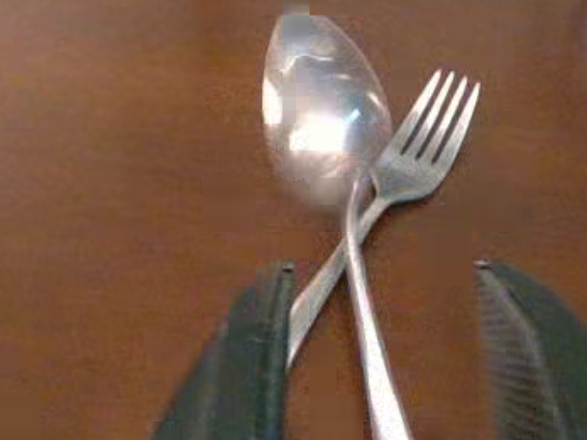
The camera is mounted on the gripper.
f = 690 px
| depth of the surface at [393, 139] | 22.4 cm. |
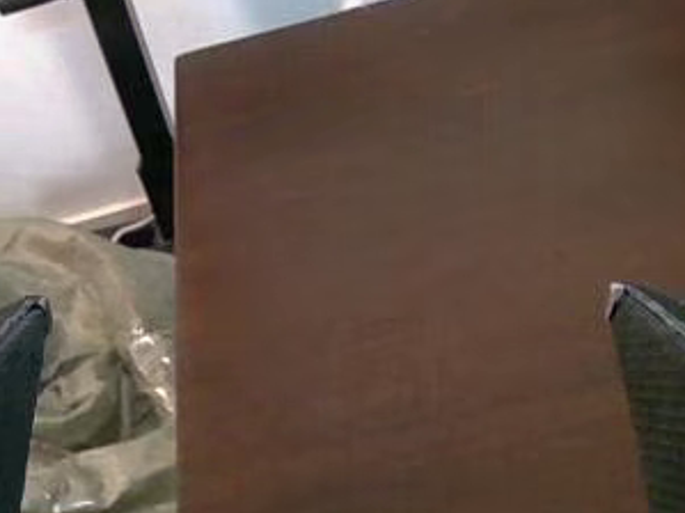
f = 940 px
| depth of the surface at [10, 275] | 85.3 cm. |
